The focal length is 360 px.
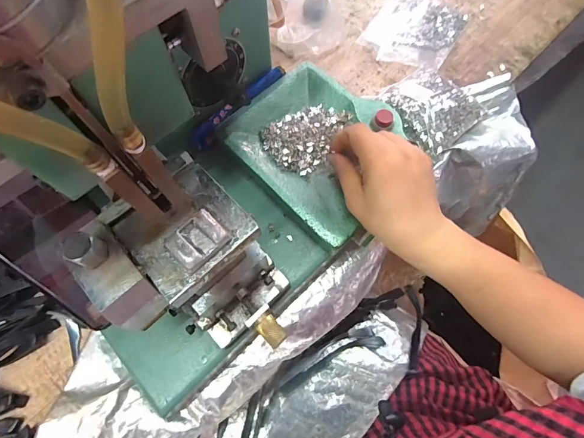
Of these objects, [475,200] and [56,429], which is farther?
[475,200]

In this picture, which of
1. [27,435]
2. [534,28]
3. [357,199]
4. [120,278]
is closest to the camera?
[120,278]

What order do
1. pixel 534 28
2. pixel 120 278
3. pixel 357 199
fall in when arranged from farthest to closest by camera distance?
1. pixel 534 28
2. pixel 357 199
3. pixel 120 278

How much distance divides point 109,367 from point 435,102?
50.9 cm

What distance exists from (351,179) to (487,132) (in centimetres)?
29.2

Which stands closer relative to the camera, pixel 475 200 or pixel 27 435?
pixel 27 435

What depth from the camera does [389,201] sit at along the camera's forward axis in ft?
1.03

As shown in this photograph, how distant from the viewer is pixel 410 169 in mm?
313

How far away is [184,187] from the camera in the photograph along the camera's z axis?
259mm

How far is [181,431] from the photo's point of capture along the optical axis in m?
0.37

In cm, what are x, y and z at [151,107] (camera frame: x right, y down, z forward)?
(-5.9, -4.7, 14.9)

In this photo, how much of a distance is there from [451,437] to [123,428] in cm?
29.7

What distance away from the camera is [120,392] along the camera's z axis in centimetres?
37.5

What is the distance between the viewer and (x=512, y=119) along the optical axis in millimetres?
518

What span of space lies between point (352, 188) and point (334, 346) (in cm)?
26.2

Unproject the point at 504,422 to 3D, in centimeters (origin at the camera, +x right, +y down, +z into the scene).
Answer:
(15.2, 14.4, 26.4)

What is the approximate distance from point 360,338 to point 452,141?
0.30 m

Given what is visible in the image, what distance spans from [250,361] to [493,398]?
32.0cm

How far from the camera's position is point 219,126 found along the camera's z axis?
0.41 meters

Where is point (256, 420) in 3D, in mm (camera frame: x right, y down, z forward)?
(-46, 260, 485)

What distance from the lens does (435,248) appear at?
0.32 meters

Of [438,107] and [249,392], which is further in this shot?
[438,107]

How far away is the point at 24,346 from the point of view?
0.39 m
